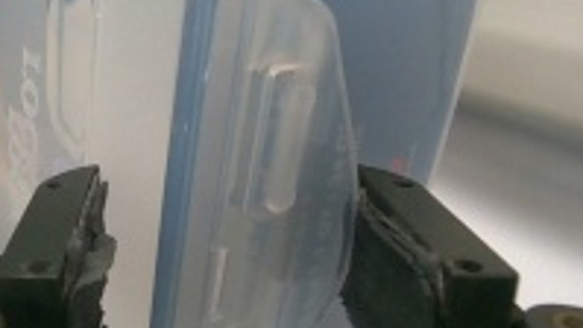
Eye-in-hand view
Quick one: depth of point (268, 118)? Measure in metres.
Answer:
The range from the camera to point (268, 118) is 0.087 metres.
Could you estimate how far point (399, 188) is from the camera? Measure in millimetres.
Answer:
The camera is separated from point (399, 188) by 99 millimetres.
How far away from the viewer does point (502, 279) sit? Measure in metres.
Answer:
Point (502, 279) lies at roughly 0.076 metres from the camera.
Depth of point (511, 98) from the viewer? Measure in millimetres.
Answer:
The estimated depth of point (511, 98) from the camera is 303 millimetres.
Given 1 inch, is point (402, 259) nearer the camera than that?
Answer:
No
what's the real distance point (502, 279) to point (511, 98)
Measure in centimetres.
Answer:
In the real scene, point (502, 279) and point (511, 98) are separated by 24.1 centimetres, point to point.
